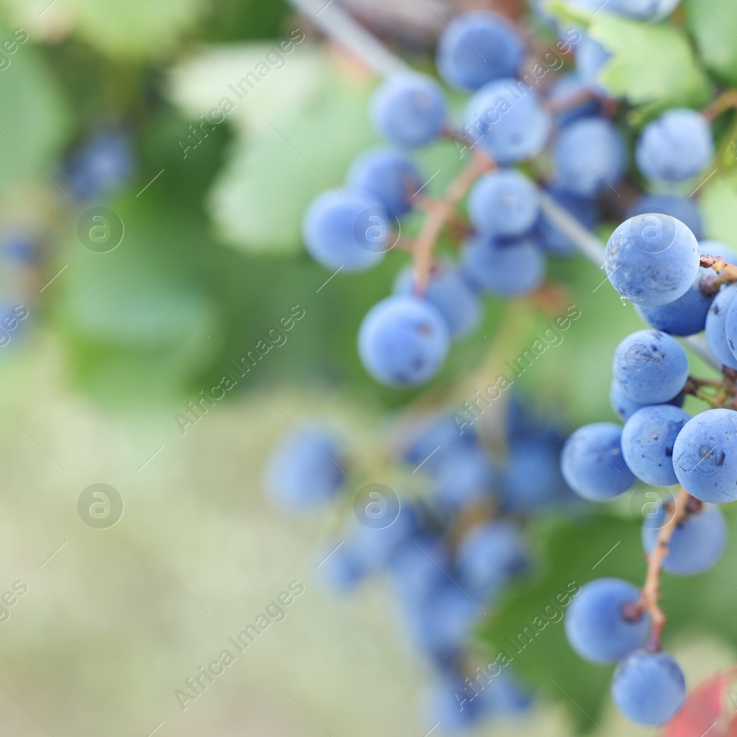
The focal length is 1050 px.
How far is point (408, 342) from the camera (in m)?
0.172
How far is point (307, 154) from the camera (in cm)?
23.9
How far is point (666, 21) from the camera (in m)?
0.171
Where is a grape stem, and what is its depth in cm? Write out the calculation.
Position in the image: (657, 563)
Edge pixels: (646, 648), (681, 486)
Span in pixels = √((681 - 646)² + (648 - 486)²) = 166 px
Actual span ≈ 2.2 cm
Depth = focal length · actual span / span in pixels = 1050 · 2.2 / 166 = 13.9 cm
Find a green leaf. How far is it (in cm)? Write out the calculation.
Position in the image: (649, 62)
Edge pixels: (590, 27), (709, 99)
Span in pixels = √((709 - 590)² + (99 - 27)²) = 139 px
Actual span ≈ 2.2 cm
Depth = focal length · actual span / span in pixels = 1050 · 2.2 / 139 = 16.6 cm
